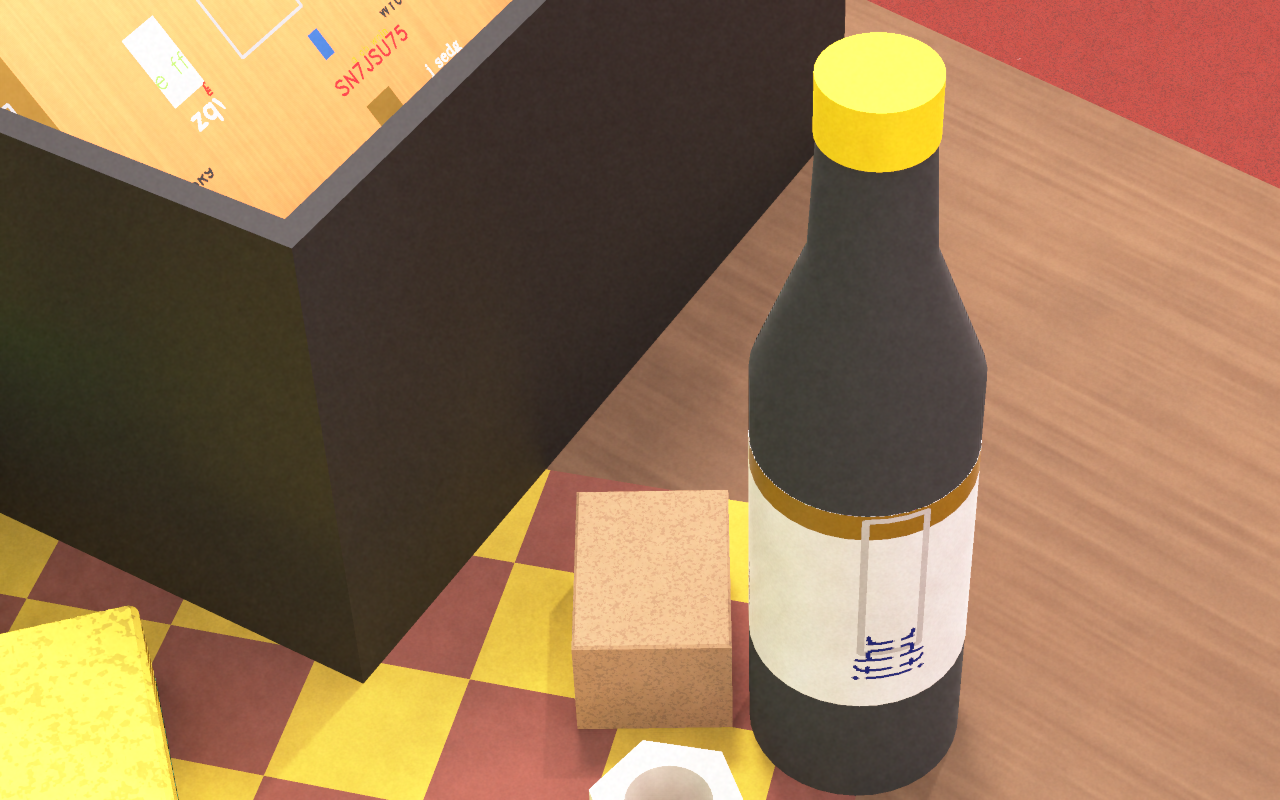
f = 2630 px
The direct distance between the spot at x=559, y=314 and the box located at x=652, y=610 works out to 4.3 in.
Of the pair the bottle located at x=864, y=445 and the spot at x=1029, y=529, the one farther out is the spot at x=1029, y=529.
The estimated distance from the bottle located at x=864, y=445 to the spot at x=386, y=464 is 6.2 in.
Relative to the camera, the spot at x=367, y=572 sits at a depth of 29.5 in.
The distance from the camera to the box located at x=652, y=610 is 29.2 in.
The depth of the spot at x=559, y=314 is 31.6 in.
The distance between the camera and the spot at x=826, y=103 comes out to 23.4 in.
